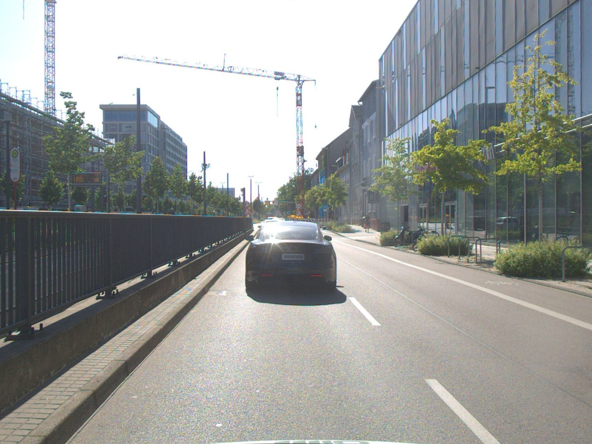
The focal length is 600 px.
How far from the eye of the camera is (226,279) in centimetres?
1514

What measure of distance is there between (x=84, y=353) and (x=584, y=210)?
818 inches

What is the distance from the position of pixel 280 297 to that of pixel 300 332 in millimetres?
3469

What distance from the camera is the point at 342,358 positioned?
21.8 feet

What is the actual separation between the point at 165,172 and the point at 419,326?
40373 millimetres

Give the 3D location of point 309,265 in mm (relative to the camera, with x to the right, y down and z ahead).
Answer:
(268, 810, 11831)

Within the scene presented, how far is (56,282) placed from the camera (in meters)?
5.60

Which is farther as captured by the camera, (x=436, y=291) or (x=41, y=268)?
(x=436, y=291)

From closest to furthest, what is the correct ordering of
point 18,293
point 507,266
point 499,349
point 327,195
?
point 18,293 < point 499,349 < point 507,266 < point 327,195

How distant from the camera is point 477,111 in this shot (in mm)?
33392

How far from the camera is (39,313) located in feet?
16.7

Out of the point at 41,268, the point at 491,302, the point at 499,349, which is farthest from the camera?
the point at 491,302

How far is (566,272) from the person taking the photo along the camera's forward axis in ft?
49.8

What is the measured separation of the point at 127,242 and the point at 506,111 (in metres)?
13.3

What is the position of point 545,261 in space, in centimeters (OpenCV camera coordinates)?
(682, 103, 1642)

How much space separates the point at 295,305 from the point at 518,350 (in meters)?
4.41

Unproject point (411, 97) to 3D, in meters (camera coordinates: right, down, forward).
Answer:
(9.47, -9.75, 49.16)

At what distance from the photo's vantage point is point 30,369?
4.49 meters

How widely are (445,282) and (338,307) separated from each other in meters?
5.27

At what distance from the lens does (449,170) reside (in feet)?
85.5

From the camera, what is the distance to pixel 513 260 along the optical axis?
16.9 metres

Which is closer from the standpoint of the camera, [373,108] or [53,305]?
[53,305]
